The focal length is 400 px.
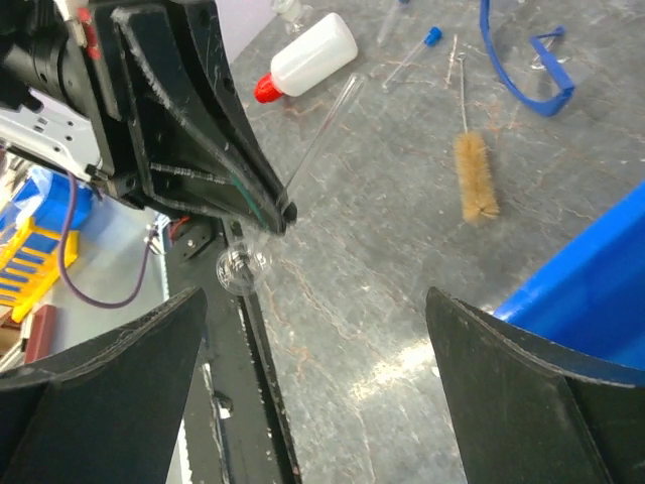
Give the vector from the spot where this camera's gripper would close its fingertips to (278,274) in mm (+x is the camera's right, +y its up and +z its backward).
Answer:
(-45, -15, -292)

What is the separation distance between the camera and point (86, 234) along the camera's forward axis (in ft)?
2.69

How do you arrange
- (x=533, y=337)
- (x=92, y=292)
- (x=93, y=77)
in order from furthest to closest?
(x=92, y=292), (x=93, y=77), (x=533, y=337)

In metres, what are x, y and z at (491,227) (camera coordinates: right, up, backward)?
(0.138, 0.013, -0.318)

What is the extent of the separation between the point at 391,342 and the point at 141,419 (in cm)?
26.4

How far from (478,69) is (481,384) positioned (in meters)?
0.37

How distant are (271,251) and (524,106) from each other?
0.29 metres

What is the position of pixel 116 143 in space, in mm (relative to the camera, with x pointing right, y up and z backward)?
(-110, 53, -210)

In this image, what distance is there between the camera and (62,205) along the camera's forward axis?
78.9 cm

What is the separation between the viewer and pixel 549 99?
32.8 cm

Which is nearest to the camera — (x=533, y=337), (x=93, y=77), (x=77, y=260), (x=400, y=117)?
(x=533, y=337)

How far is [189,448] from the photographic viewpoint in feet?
1.38

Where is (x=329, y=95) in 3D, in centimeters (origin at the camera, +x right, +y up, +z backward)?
(1.1, 18.9, -50.4)

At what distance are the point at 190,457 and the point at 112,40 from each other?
402 millimetres

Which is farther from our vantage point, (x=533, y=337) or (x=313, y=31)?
(x=313, y=31)

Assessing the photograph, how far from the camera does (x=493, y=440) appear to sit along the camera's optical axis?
3.67 inches

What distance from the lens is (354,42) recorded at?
0.49 m

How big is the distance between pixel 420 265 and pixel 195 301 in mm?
245

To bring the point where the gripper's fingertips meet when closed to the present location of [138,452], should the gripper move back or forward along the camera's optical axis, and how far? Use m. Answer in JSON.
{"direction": "back", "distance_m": 0.056}

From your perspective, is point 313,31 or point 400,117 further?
point 313,31

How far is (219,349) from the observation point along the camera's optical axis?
0.45m

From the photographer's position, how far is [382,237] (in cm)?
37.8

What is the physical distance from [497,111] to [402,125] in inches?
3.74

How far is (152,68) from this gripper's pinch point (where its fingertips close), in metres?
0.13

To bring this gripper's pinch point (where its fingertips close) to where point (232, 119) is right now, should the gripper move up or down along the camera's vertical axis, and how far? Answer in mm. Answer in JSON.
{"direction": "up", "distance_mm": 86}

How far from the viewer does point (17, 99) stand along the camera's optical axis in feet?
0.86
